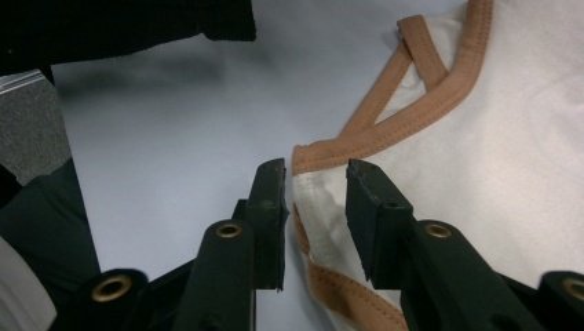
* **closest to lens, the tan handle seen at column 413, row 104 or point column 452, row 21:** the tan handle seen at column 413, row 104
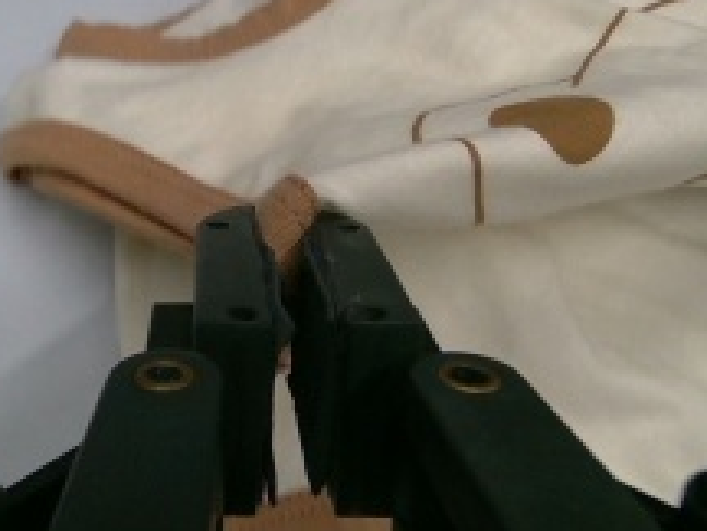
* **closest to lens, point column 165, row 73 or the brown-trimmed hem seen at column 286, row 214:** the brown-trimmed hem seen at column 286, row 214
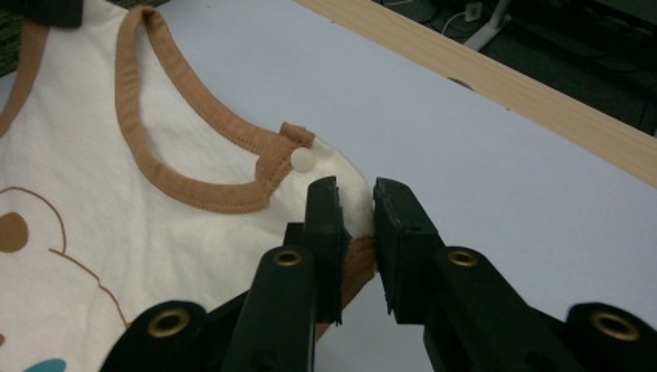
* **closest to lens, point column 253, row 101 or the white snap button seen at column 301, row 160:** the white snap button seen at column 301, row 160
